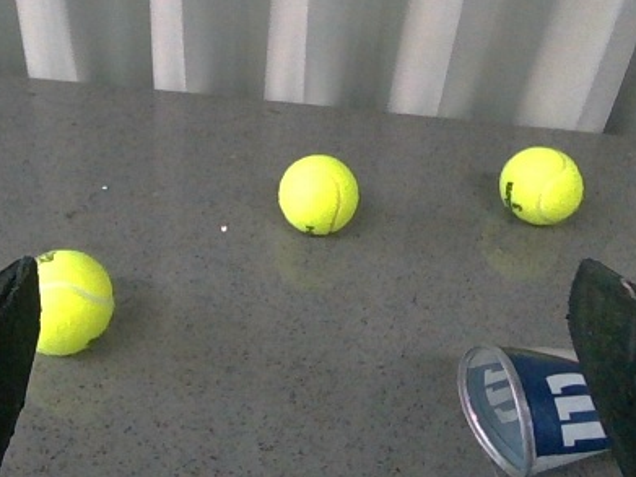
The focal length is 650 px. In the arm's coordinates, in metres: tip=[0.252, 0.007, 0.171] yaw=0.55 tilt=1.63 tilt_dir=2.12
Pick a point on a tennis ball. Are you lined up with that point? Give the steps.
Tennis ball: at (318, 196)
Spot straight below the gripper: below the picture
Error right in the picture ~ 0.061 m
Error up in the picture ~ 0.372 m
Picture right, in the arm's axes = (cos(yaw), sin(yaw)) = (cos(0.55), sin(0.55)) = (0.853, 0.523)
Picture up, in the arm's axes = (-sin(yaw), cos(yaw)) = (-0.523, 0.853)
Move = error right * picture right + error up * picture up = 0.061 * (0.853, 0.523) + 0.372 * (-0.523, 0.853) = (-0.143, 0.349) m
New position = tip + move = (0.252, 0.007) + (-0.143, 0.349) = (0.109, 0.356) m
Distance to move = sqrt((-0.143)**2 + 0.349**2) = 0.377 m
Lined up (within 0.02 m)? 0.377 >= 0.02, so no
